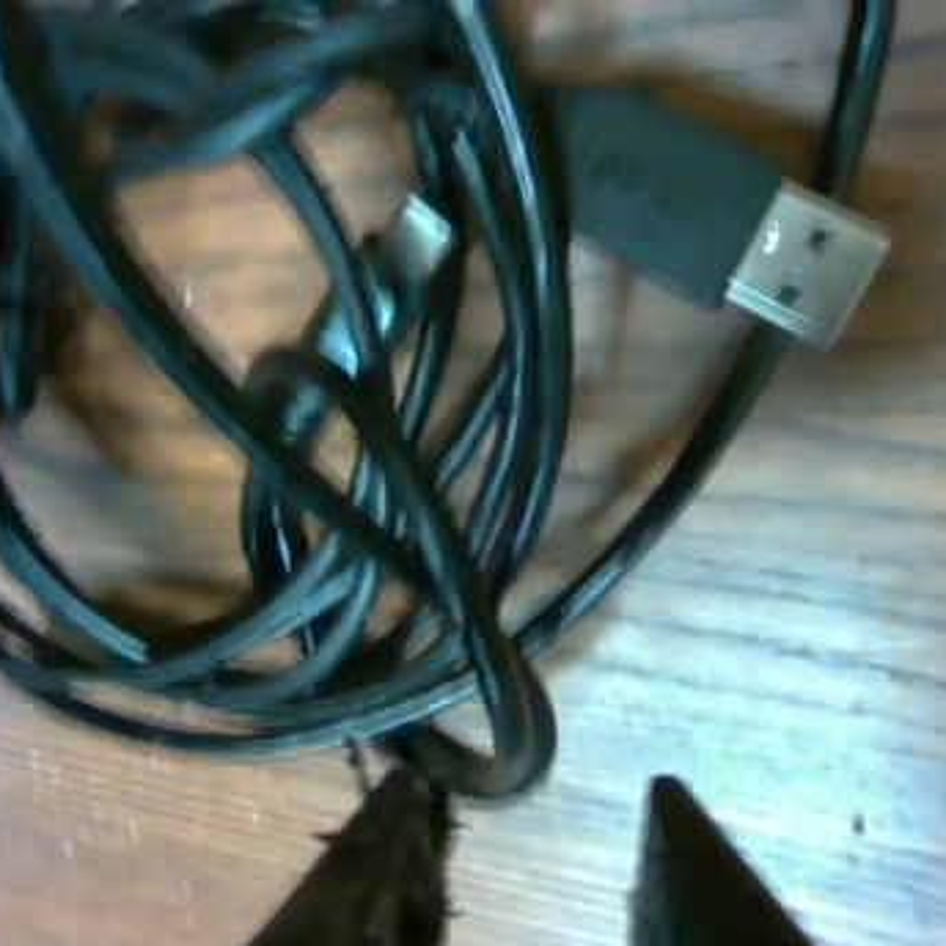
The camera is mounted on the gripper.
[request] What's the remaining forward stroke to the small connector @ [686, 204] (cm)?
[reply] 3 centimeters
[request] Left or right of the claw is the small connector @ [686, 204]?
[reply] right
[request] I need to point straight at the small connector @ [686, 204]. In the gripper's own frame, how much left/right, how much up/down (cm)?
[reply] right: 1 centimeter, then up: 6 centimeters
